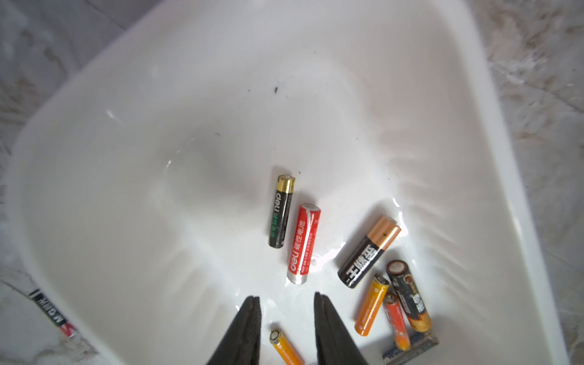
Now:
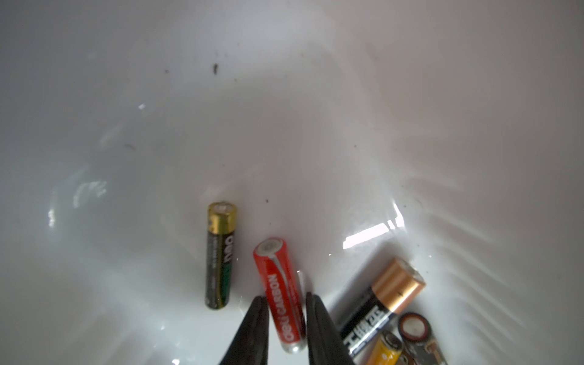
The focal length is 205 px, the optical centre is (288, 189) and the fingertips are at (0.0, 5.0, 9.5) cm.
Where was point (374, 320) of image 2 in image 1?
[368, 254]
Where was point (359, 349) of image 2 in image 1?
[359, 278]
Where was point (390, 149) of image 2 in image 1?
[378, 141]
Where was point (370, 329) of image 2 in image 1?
[365, 261]
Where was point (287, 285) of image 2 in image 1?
[309, 230]
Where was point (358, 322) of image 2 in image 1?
[357, 258]
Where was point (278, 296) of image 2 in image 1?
[300, 236]
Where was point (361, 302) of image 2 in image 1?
[360, 245]
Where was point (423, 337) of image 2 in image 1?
[402, 272]
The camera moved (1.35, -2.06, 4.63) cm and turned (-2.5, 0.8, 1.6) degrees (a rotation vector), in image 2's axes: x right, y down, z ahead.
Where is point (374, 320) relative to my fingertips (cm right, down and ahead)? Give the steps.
In image 1: (368, 254)
Lens distortion: small
Corrected for the turn = (368, 254) rotated by (2.5, -0.8, -1.6) degrees = (365, 242)
Disparity in y = 242 - 320 = -78 px
Pixels from centre = 242 - 189 = 53 px
Depth = (focal length * move down - pixels from centre * move ahead) / disparity = (205 * (-2.06) - 53 * 4.63) / (-78) = (-422.3 - 245.39) / (-78) = -667.69 / (-78) = 8.6 cm
Right of the camera ≈ 3.6 cm
Down from the camera ≈ 5.1 cm
Offset = (right, down, depth) - fingertips = (3.6, 5.1, 8.6) - (0.0, 5.0, 9.5) = (3.6, 0.1, -0.9) cm
Would the fingertips close on that exact spot? maybe
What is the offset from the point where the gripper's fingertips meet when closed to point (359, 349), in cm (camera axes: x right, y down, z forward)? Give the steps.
In image 1: (359, 278)
Lens distortion: small
Corrected for the turn = (359, 278) rotated by (2.5, -0.8, -1.6) degrees = (357, 265)
Disparity in y = 265 - 349 = -84 px
Pixels from centre = 265 - 189 = 76 px
Depth = (focal length * move down - pixels from centre * move ahead) / disparity = (205 * (-2.06) - 76 * 4.63) / (-84) = (-422.3 - 351.88) / (-84) = -774.18 / (-84) = 9.2 cm
Right of the camera ≈ 3.2 cm
Down from the camera ≈ 6.7 cm
Offset = (right, down, depth) - fingertips = (3.2, 6.7, 9.2) - (0.0, 5.0, 9.5) = (3.2, 1.7, -0.3) cm
Would the fingertips close on that exact spot? maybe
